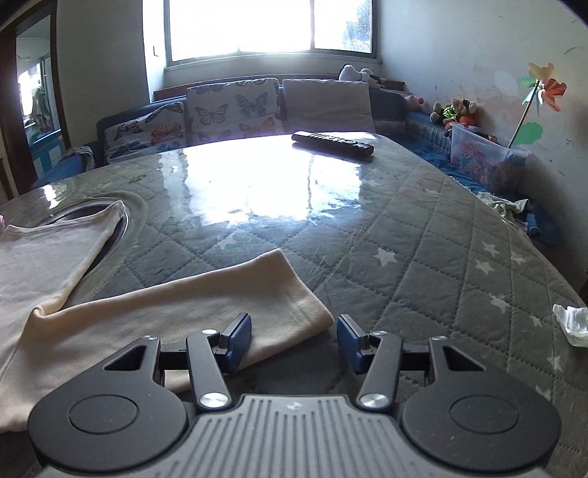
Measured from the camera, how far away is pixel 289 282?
0.183 m

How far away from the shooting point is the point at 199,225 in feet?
0.904

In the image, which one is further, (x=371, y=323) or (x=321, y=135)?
(x=321, y=135)

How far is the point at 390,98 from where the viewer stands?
5.556 ft

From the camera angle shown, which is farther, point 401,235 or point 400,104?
point 400,104

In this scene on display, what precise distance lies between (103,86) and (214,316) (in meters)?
2.222

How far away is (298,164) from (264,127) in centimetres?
135.9

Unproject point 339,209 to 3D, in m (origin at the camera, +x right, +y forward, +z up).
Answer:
(0.050, 0.296, 0.051)

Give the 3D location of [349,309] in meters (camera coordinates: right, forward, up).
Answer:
(0.039, 0.185, -0.037)

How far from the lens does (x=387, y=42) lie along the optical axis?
191.3 cm

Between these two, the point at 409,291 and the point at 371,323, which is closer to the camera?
the point at 371,323

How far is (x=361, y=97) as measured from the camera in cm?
161.8

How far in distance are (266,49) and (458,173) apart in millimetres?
2081

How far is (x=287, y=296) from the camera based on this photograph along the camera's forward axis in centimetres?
16.6

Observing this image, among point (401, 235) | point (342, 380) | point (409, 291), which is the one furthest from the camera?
point (401, 235)

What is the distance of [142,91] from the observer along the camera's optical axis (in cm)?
148.5

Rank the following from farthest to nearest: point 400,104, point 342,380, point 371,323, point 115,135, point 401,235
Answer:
point 400,104 → point 115,135 → point 401,235 → point 371,323 → point 342,380

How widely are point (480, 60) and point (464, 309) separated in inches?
70.86

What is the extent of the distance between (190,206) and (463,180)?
1310 millimetres

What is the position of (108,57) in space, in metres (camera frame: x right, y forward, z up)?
(-1.345, 1.236, 1.439)

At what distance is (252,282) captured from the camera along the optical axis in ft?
0.604

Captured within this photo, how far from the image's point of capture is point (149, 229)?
274 mm

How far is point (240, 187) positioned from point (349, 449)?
342 millimetres
